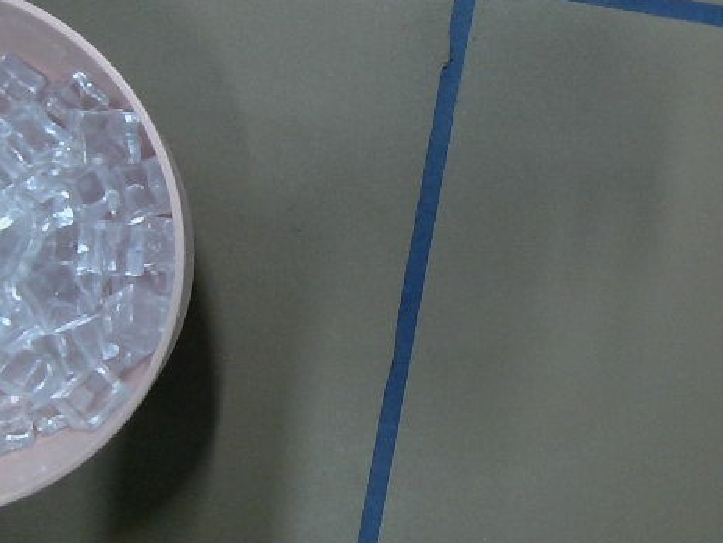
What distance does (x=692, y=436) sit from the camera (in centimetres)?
35.5

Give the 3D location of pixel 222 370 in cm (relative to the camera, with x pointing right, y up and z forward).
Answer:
(-7.0, -5.1, 37.0)

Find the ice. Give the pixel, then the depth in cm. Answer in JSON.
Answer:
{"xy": [8, 286], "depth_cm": 31.6}

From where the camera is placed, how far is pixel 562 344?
35.9 centimetres

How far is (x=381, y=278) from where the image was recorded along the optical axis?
364mm

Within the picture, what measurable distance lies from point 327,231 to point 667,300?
17.5 cm

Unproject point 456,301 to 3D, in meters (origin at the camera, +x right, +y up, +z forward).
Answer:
(0.048, -0.015, 0.362)

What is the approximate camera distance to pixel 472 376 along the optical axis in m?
0.36

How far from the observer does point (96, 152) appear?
1.046 feet

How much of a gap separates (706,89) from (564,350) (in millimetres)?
147

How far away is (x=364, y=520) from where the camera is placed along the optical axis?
0.37 m

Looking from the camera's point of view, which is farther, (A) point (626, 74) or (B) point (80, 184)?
(A) point (626, 74)

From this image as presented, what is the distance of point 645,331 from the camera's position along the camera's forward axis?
0.36 m

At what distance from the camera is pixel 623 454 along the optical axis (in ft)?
1.17

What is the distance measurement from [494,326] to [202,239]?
0.505 ft

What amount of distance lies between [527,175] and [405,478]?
16.5cm

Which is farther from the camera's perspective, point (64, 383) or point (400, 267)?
point (400, 267)
